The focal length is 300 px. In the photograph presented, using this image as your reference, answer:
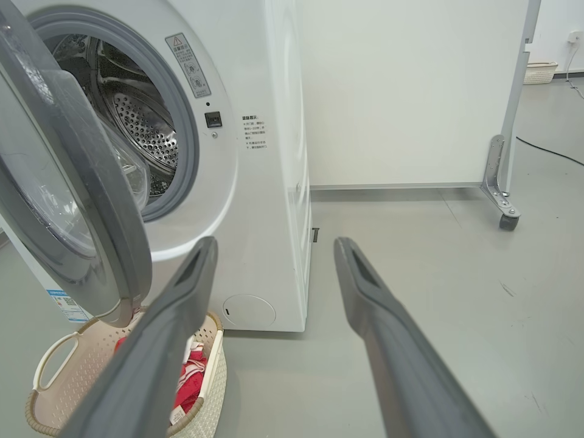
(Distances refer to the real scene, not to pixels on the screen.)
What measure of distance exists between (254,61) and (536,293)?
0.74 metres

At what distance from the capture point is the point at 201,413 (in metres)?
0.38

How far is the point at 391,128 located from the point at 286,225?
24.05 inches

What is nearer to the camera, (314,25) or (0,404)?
(0,404)

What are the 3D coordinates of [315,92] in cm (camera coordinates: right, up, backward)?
(6.4, 36.5, -87.5)

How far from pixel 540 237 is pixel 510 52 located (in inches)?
18.80

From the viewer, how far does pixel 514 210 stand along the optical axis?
862mm

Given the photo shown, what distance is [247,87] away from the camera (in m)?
0.35

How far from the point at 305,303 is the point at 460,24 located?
2.481ft

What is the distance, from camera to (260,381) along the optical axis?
545 millimetres

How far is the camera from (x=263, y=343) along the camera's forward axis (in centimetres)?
61.2

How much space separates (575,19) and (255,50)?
9.648 feet

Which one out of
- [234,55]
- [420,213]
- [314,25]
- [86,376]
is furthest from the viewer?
[420,213]

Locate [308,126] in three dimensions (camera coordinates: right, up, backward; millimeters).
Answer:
(48, 285, -931)

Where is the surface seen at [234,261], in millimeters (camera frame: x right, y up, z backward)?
(-99, -73, -505)

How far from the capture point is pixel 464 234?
0.88 meters

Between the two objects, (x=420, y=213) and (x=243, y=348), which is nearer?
(x=243, y=348)

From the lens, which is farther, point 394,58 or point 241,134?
point 394,58

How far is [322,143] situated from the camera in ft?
3.15

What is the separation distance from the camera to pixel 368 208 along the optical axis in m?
1.04

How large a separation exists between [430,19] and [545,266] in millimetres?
649

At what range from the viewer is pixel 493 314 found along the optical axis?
642mm

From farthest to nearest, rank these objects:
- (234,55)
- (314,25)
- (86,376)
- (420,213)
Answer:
1. (420,213)
2. (314,25)
3. (86,376)
4. (234,55)
